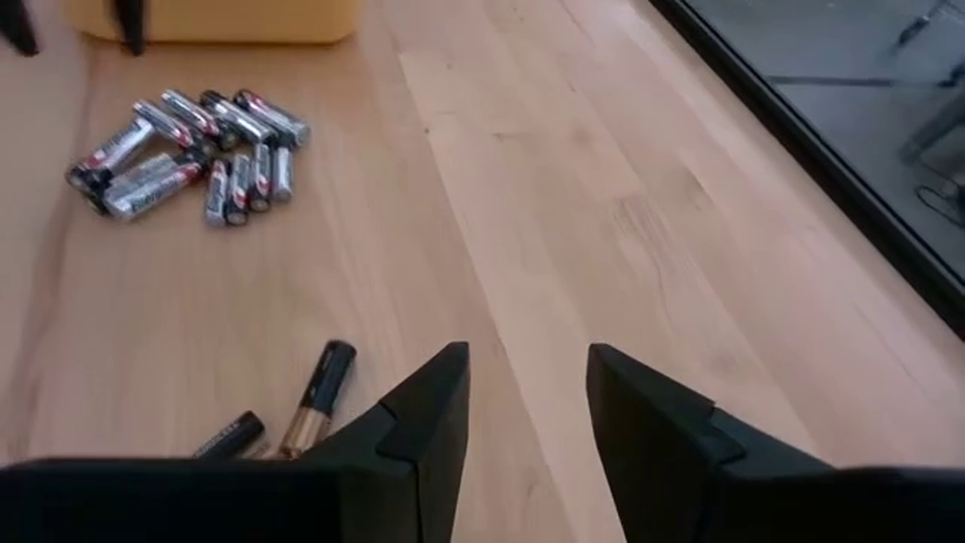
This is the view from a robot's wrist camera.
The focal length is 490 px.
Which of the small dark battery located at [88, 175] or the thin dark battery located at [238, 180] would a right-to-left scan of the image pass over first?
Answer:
the thin dark battery
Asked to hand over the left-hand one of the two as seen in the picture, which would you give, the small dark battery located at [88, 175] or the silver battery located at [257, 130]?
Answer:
the small dark battery
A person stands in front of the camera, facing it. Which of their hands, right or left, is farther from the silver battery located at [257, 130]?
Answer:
left
